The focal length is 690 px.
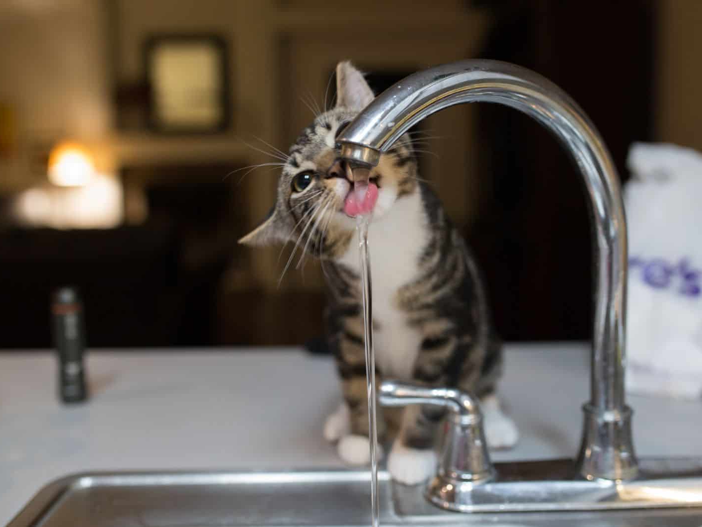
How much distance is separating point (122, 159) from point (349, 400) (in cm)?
508

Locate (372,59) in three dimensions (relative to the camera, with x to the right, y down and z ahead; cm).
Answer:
(16, -156, 529)

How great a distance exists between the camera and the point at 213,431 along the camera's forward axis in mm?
768

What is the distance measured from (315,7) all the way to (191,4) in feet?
3.10

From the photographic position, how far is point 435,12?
5107 millimetres

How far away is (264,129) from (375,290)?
188 inches

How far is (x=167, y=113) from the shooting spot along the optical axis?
211 inches

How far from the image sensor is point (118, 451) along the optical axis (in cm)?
72

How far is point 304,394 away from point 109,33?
512cm

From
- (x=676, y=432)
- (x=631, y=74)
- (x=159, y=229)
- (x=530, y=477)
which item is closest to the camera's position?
(x=530, y=477)

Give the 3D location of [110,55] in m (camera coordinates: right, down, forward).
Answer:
(-1.84, -1.59, 5.32)

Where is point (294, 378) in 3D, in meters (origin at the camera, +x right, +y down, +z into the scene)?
(-0.08, 0.16, 0.94)

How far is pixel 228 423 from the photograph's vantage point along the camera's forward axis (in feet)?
2.59

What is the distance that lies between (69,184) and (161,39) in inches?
50.8

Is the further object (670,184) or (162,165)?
(162,165)

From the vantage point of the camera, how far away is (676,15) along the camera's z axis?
100 inches

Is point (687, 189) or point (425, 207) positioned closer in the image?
point (425, 207)

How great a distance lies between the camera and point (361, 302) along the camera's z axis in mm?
657

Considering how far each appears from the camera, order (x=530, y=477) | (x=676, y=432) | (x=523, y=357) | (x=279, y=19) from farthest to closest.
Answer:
(x=279, y=19), (x=523, y=357), (x=676, y=432), (x=530, y=477)

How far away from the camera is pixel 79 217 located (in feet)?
17.8

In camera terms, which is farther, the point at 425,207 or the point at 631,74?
the point at 631,74

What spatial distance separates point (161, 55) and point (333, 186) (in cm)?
521

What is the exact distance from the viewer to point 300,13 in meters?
5.18
